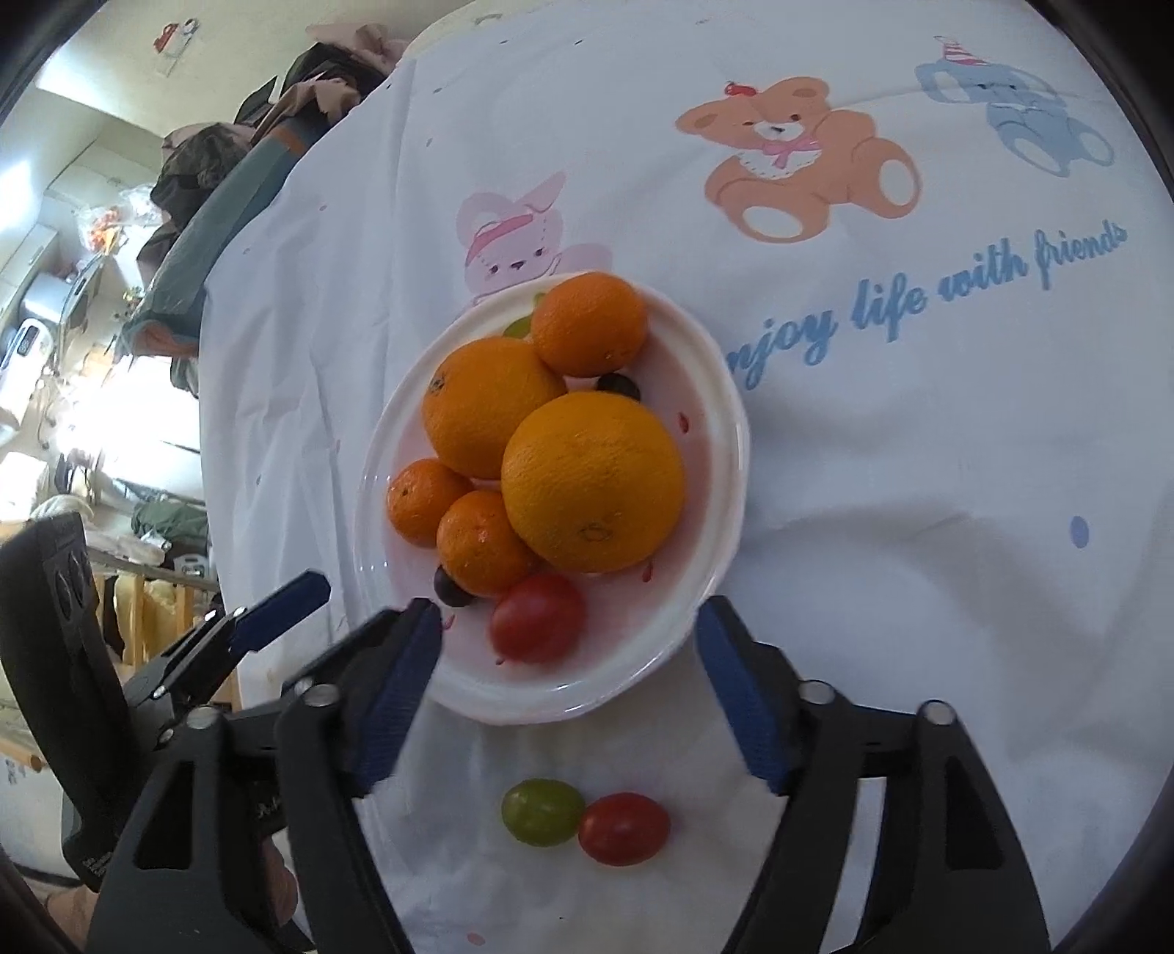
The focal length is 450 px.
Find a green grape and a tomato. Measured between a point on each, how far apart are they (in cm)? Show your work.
Green grape: pixel (540, 810), depth ≈ 14.1 cm
Tomato: pixel (538, 617), depth ≈ 15.6 cm
Difference across the image ≈ 7.8 cm
Depth difference = 15.6 - 14.1 = 1.5 cm
Distance = sqrt(difference across the image^2 + depth difference^2) = sqrt(7.8^2 + 1.5^2) = 7.9 cm
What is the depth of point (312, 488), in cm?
28.3
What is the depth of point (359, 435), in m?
0.27
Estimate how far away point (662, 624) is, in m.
0.14
